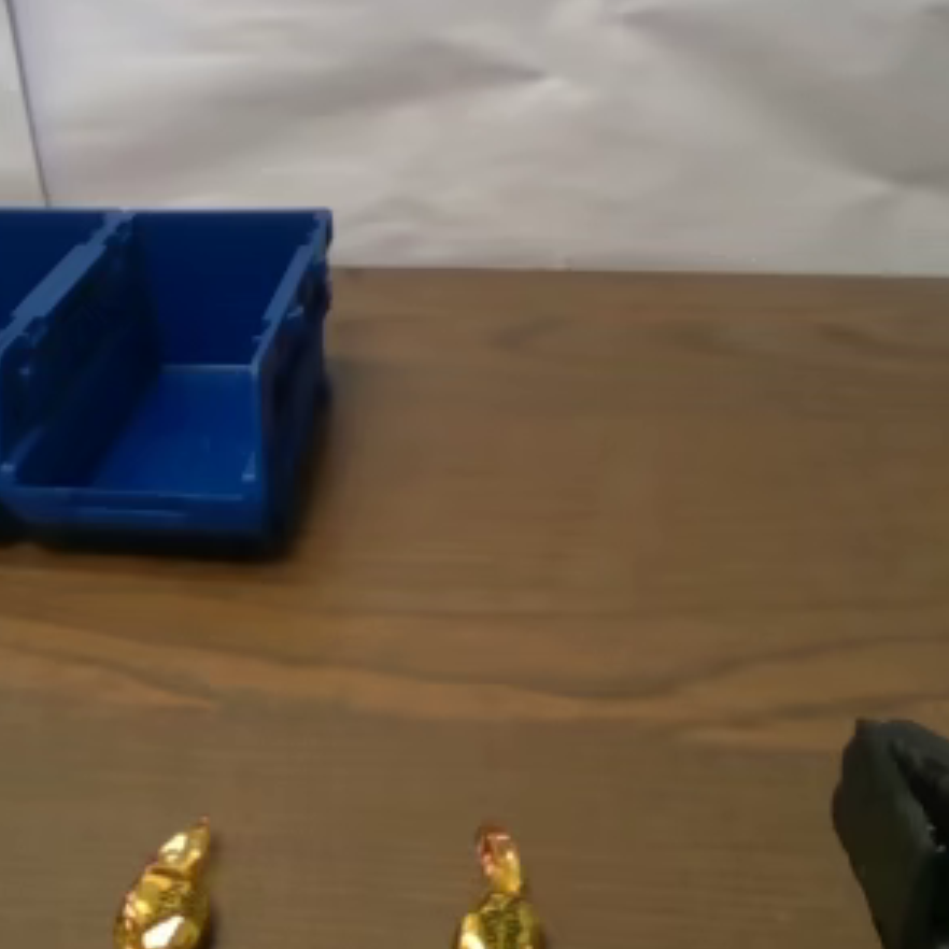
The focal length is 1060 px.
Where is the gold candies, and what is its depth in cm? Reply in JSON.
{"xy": [175, 908], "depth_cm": 26.4}
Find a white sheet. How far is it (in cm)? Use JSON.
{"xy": [689, 33], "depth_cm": 51.7}
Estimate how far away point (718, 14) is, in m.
0.512
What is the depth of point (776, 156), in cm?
55.0
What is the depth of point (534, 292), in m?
0.595
